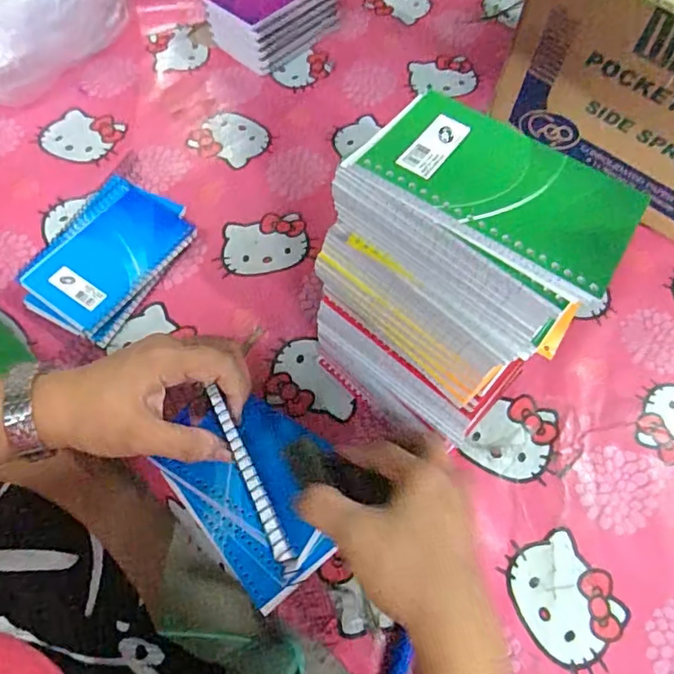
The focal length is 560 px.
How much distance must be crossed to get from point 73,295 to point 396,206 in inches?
12.67

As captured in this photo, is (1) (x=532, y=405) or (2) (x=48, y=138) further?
(2) (x=48, y=138)

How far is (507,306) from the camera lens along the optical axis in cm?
27.7

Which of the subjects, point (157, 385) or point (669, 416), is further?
point (669, 416)

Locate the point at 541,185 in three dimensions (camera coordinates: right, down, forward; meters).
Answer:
(0.104, -0.077, 0.286)

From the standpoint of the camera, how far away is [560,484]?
43.9 cm

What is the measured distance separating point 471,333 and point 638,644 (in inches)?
10.36

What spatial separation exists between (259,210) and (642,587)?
1.485ft

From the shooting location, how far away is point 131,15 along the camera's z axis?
2.260ft

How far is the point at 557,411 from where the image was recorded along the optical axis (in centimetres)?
46.8

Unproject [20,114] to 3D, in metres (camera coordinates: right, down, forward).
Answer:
(-0.336, -0.236, 0.599)

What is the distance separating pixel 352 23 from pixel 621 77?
34.8 cm

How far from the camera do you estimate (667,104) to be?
1.558 ft

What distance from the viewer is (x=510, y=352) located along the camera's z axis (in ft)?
1.00

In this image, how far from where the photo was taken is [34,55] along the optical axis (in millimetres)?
554

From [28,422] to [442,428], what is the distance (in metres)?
0.26

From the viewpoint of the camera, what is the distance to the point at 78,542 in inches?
17.75

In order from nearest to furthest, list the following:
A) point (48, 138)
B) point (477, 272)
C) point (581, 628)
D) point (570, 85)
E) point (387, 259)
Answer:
point (477, 272), point (387, 259), point (581, 628), point (570, 85), point (48, 138)

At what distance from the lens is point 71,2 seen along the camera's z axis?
55.5cm

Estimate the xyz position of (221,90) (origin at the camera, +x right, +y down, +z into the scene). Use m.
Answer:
(-0.129, -0.276, 0.632)

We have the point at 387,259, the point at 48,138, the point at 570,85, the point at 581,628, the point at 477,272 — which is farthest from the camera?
the point at 48,138

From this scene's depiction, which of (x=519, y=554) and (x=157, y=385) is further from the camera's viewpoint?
(x=519, y=554)

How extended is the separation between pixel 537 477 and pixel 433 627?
0.711 feet
